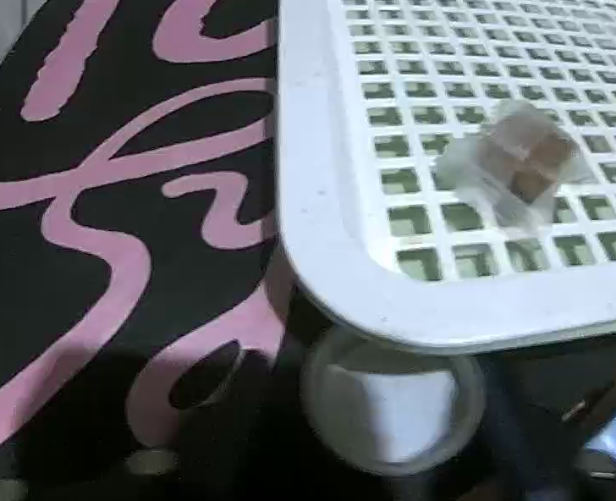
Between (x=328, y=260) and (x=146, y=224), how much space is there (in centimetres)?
7.7

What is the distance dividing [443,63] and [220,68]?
0.312 feet

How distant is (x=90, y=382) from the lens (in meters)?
0.129

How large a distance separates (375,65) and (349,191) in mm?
73

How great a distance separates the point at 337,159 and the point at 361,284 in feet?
0.127

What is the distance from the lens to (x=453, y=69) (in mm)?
199

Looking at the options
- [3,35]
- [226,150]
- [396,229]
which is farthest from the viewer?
[3,35]

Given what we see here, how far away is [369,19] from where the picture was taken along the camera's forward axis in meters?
0.219

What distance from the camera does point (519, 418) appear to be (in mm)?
91

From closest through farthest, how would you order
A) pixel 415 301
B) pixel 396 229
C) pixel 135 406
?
pixel 415 301 < pixel 135 406 < pixel 396 229

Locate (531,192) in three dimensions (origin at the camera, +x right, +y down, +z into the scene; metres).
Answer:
(0.064, -0.016, 0.138)

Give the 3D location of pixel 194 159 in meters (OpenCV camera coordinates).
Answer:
(-0.041, -0.032, 0.179)

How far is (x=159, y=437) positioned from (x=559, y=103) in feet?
0.595

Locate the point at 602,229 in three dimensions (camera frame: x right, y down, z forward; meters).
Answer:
(0.090, -0.006, 0.141)

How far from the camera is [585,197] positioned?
15.0cm

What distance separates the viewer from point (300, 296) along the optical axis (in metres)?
0.145

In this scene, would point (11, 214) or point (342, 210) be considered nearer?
point (342, 210)

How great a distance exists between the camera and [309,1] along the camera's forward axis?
0.182 meters

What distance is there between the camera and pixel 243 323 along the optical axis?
0.460ft

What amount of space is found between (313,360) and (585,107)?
0.146 meters

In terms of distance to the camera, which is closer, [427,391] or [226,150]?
[427,391]

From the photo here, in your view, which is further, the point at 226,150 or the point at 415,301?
the point at 226,150

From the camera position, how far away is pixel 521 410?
9.4 cm
